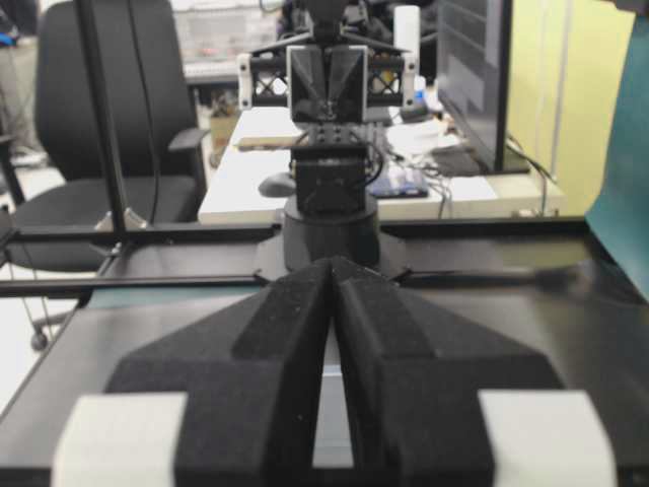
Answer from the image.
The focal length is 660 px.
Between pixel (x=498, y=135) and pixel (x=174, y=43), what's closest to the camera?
pixel (x=498, y=135)
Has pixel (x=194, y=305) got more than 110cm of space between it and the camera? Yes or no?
No
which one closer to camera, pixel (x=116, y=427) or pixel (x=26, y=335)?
pixel (x=116, y=427)
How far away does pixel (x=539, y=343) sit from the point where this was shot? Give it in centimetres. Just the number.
64.3
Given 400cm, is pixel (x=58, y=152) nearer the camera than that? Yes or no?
Yes
